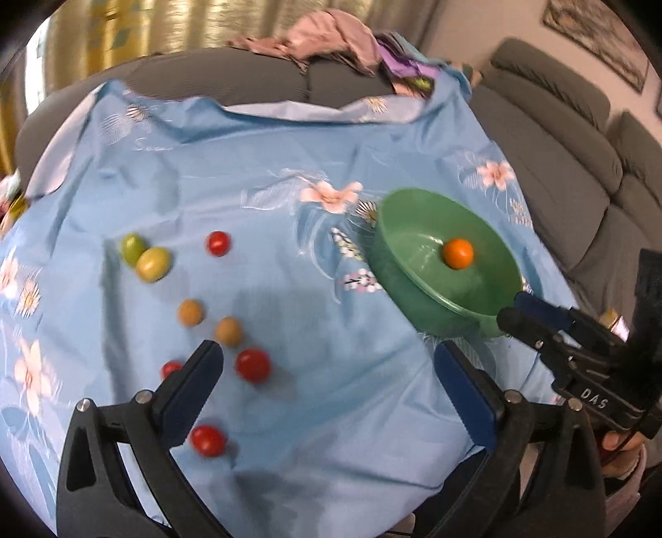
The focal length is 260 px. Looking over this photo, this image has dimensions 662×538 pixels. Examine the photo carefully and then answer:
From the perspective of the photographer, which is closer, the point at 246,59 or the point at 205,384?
the point at 205,384

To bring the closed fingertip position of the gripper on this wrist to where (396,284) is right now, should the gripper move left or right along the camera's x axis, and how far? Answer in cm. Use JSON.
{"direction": "right", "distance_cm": 6.3}

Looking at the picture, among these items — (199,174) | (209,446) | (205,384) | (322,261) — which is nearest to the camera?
(205,384)

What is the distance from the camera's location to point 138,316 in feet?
0.672

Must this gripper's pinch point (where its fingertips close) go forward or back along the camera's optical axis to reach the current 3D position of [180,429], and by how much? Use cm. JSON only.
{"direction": "back", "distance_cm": 6.9}

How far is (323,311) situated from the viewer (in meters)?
0.264

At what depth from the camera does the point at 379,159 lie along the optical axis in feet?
1.641

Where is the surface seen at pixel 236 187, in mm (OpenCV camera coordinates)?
(-140, -120, 338)

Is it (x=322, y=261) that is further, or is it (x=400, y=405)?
(x=322, y=261)

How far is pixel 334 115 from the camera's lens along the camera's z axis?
1.727 ft

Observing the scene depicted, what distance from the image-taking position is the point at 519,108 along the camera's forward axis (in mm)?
614

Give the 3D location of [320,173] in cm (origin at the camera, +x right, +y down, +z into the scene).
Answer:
(-1.9, -16.4, 40.8)

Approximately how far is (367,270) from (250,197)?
0.178m

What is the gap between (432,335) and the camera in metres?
0.263

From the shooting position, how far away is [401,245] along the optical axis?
339 millimetres

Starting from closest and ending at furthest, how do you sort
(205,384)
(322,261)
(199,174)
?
1. (205,384)
2. (322,261)
3. (199,174)

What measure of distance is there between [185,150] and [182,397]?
495 millimetres

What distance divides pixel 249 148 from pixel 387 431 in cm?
50.4

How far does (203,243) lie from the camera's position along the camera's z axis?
278mm

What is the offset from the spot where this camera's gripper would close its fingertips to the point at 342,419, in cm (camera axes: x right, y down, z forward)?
(0.9, 8.1, 4.1)

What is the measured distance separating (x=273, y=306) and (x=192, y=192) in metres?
0.212

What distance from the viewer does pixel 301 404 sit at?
199 millimetres

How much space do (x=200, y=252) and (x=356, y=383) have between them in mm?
225

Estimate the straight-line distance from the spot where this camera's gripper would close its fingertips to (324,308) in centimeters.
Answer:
13.6

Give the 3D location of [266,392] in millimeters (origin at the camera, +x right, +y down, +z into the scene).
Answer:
(-58, 107, 199)

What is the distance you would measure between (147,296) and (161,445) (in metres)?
0.237

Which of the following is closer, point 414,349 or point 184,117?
point 414,349
